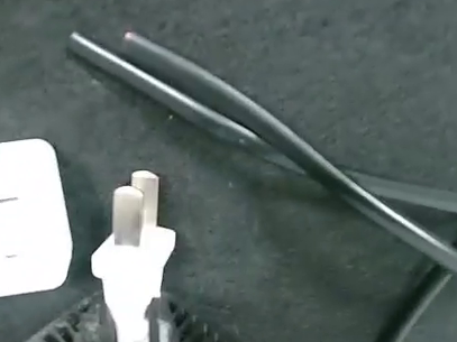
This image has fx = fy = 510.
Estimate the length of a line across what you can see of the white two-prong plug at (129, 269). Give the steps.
Actual span ≈ 4.2 cm
Opposite edges: (116, 339), (148, 171)
Apparent span = sqrt((148 - 116)^2 + (339 - 171)^2) = 171 px
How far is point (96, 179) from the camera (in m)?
0.119
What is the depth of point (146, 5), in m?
0.106
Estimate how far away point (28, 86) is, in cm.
11.0
